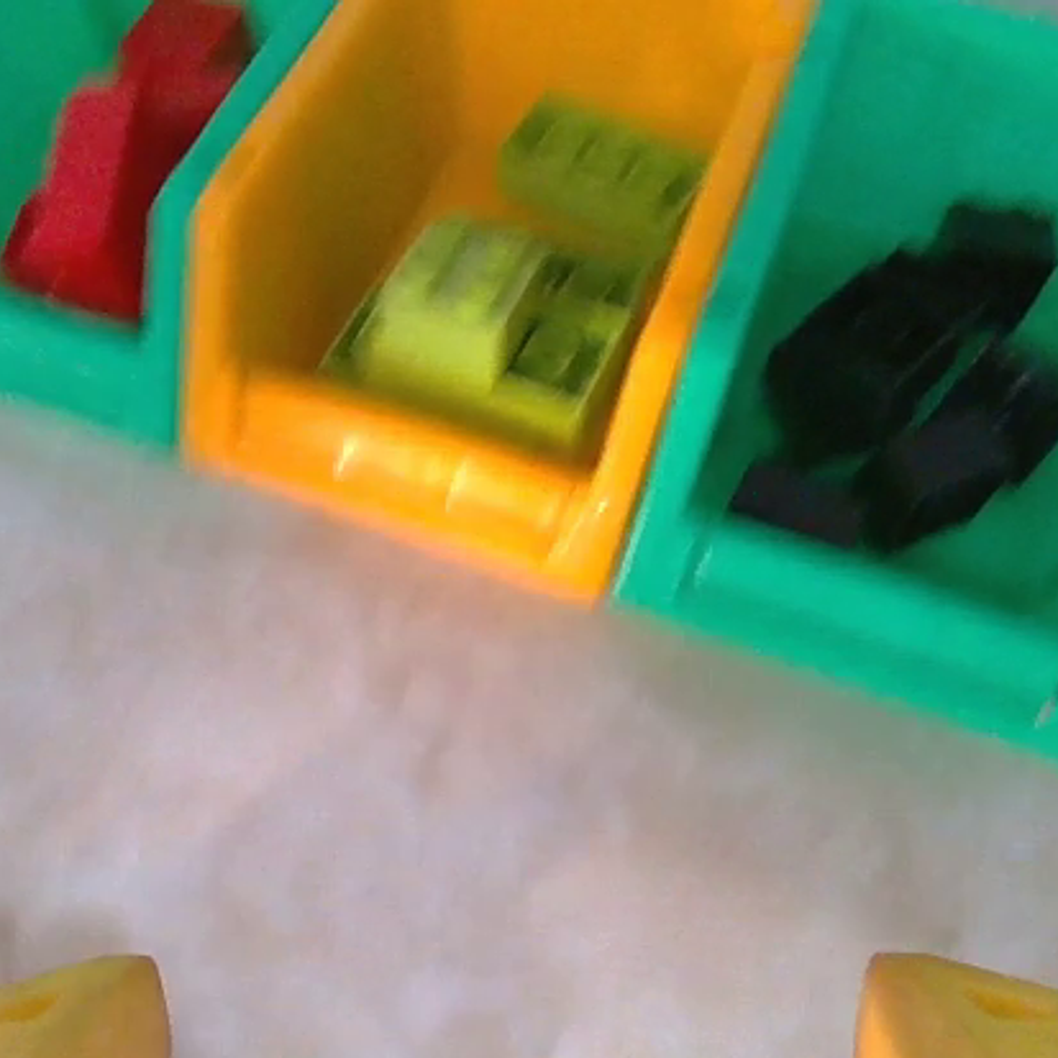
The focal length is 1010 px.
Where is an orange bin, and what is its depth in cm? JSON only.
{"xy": [380, 139], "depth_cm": 29.4}
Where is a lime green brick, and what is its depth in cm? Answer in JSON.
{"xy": [585, 167], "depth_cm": 31.9}
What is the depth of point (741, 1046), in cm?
23.9
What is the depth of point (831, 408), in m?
0.28
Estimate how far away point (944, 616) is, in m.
0.23
